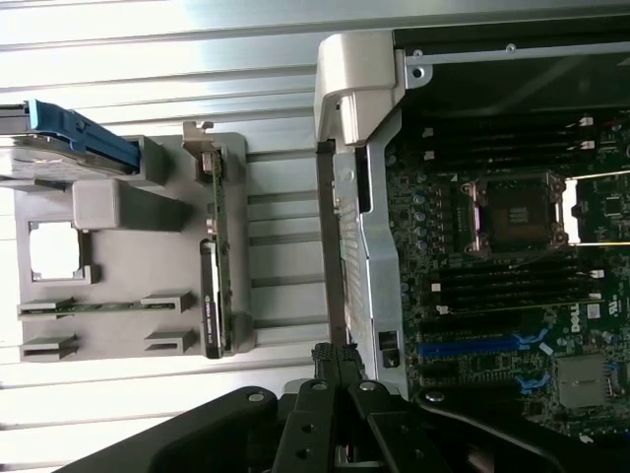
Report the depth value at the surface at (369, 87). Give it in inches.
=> 7.9 inches
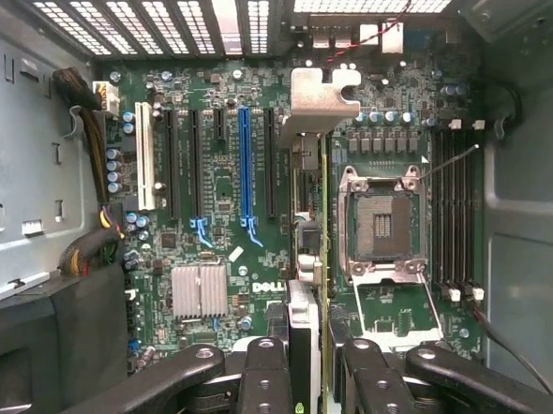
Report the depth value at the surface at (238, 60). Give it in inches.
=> 12.1 inches
